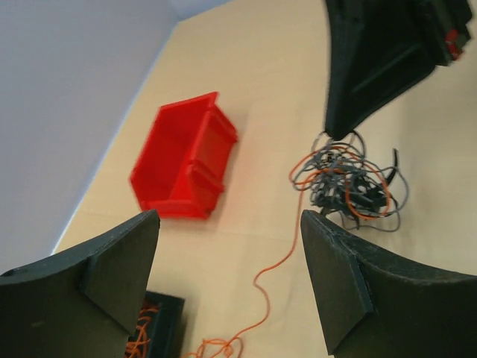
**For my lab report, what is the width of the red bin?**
roughly 0.132 m

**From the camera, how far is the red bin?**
roughly 0.491 m

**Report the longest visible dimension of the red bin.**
roughly 0.197 m

